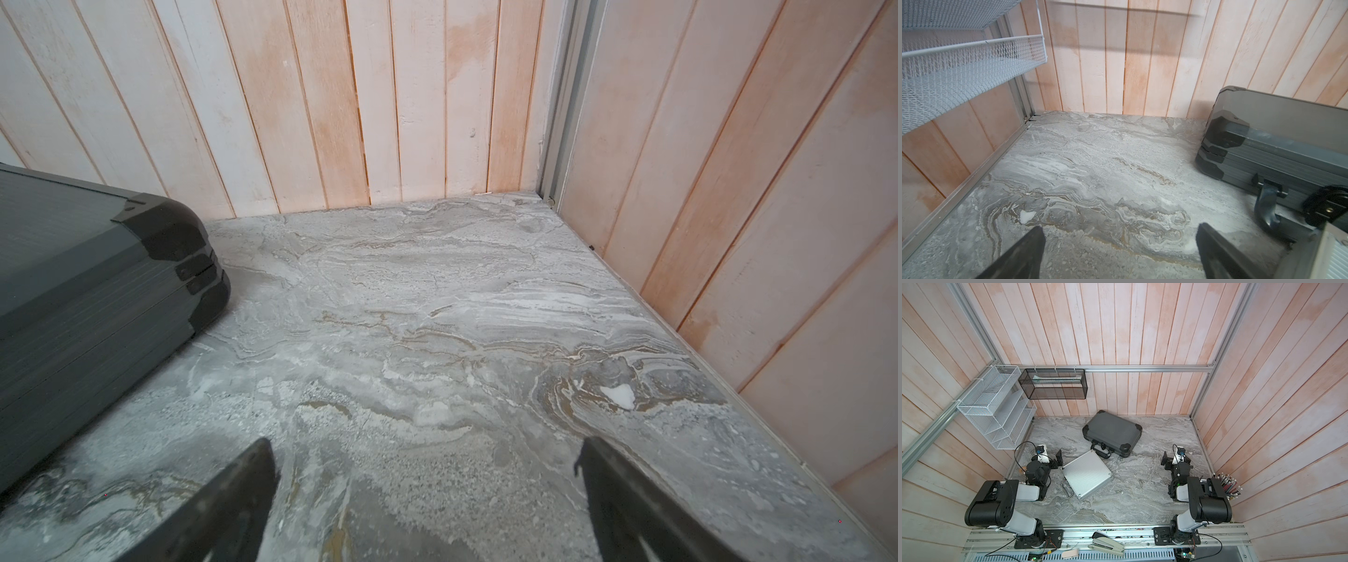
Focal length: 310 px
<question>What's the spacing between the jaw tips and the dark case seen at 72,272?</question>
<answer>I estimate 23.7 cm.</answer>
